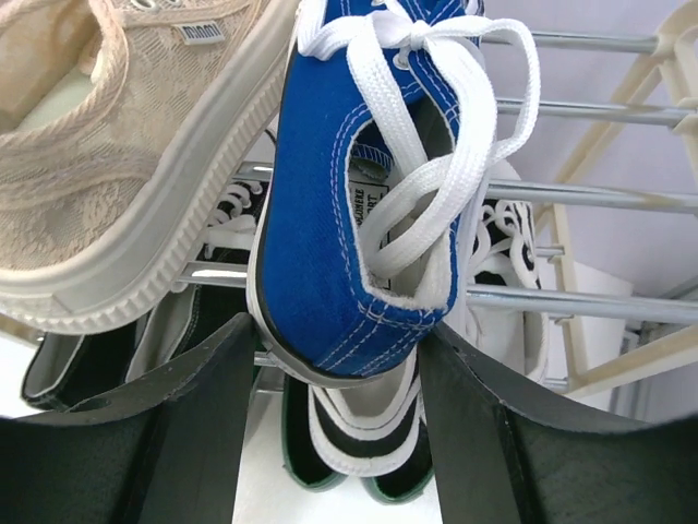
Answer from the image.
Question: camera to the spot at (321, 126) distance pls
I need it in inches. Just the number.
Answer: 4.7

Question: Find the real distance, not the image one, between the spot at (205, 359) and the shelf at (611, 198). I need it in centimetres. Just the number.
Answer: 19.7

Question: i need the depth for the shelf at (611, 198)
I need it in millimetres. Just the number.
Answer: 203

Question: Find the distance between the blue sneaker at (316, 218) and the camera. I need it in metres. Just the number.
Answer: 0.114

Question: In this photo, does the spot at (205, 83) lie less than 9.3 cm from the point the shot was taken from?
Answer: No.

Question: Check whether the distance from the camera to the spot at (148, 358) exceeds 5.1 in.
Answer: Yes.

